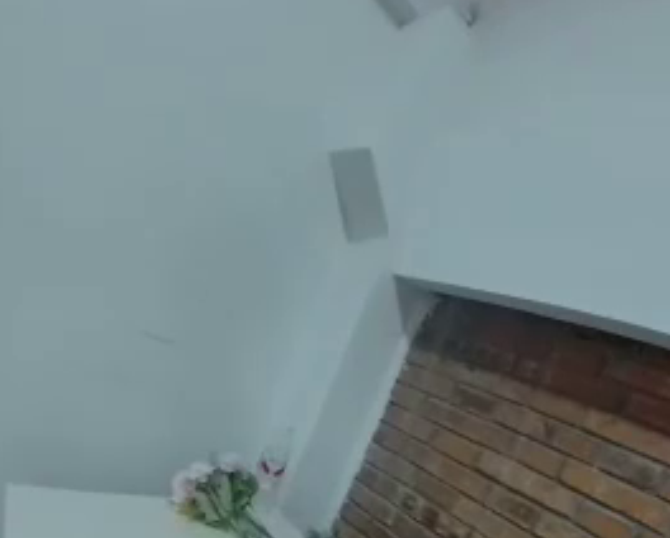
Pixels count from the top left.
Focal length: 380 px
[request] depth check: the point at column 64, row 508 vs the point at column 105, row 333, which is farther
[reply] The point at column 105, row 333, I'd say.
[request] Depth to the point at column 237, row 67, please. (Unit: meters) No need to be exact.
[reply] Its depth is about 0.82m.
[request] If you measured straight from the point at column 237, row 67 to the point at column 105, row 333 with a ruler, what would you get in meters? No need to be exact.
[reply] About 0.61m apart.
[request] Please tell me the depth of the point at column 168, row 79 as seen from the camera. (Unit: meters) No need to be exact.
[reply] 0.73m.
